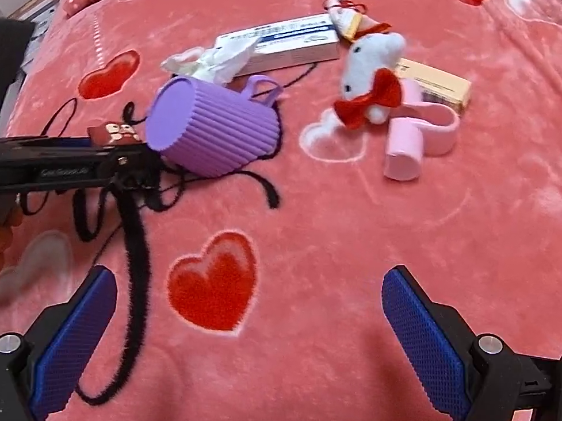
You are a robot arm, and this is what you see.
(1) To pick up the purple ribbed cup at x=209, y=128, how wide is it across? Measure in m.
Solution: Best guess: 0.061 meters.
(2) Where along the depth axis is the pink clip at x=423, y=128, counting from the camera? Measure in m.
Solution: Around 0.182 meters.
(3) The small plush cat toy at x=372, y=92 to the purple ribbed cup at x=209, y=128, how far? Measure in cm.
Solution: About 10.2 centimeters, straight-line.
